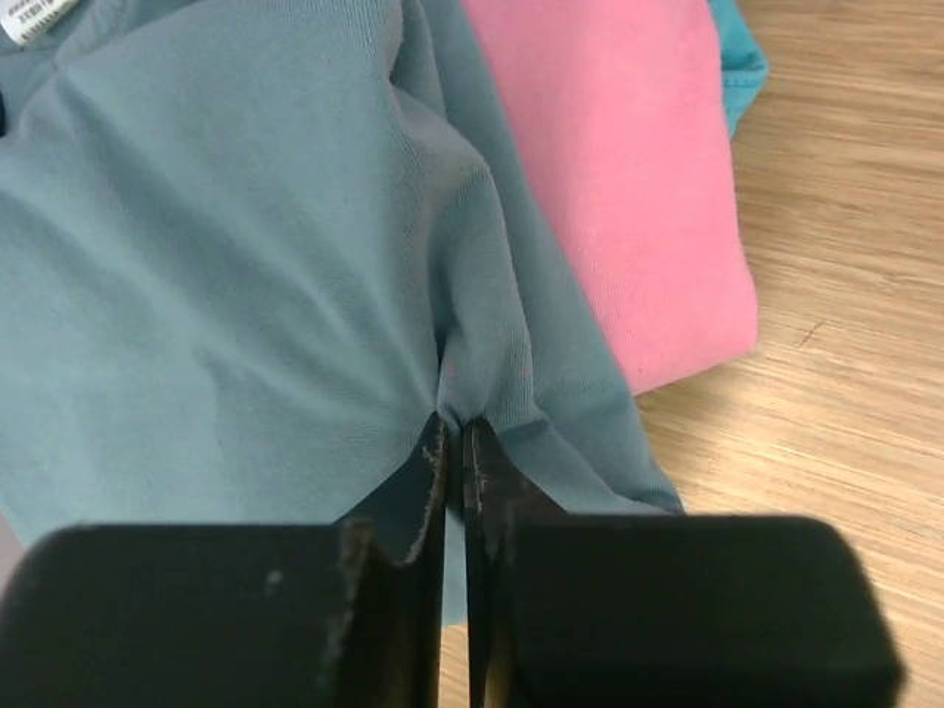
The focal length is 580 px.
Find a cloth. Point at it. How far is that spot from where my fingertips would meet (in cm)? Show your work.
Where the fingertips would meet: pixel (460, 428), depth: about 14.9 cm
Cloth: pixel (608, 81), depth: about 15.3 cm
Forward = object depth - fingertip depth = 15.3 - 14.9 = 0.4 cm
Right of the fingertips: about 3.9 cm
Down from the fingertips: about -9.1 cm
Straight-line distance = sqrt(forward^2 + right^2 + down^2) = sqrt(0.4^2 + 3.9^2 + (-9.1)^2) = 9.9 cm
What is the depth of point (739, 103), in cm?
16.2
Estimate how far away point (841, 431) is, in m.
0.185
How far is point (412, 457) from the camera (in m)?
0.114
